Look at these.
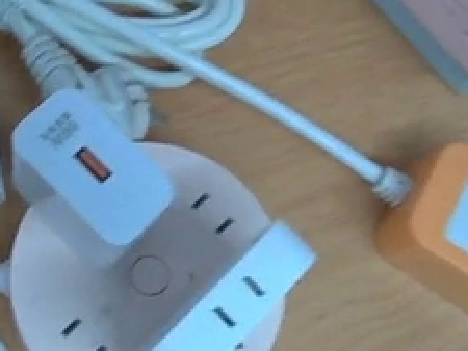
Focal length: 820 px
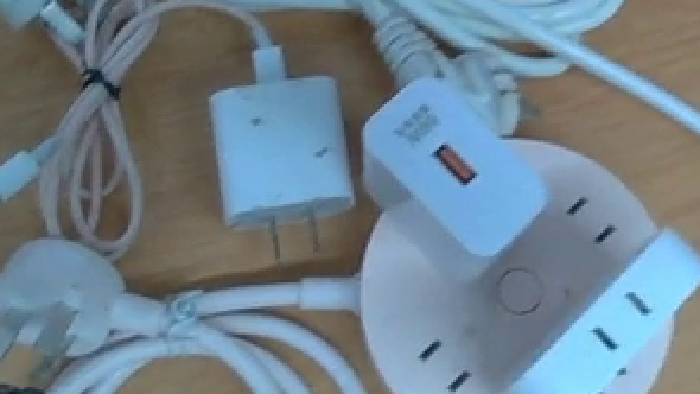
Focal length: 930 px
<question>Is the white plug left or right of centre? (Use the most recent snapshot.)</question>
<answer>right</answer>
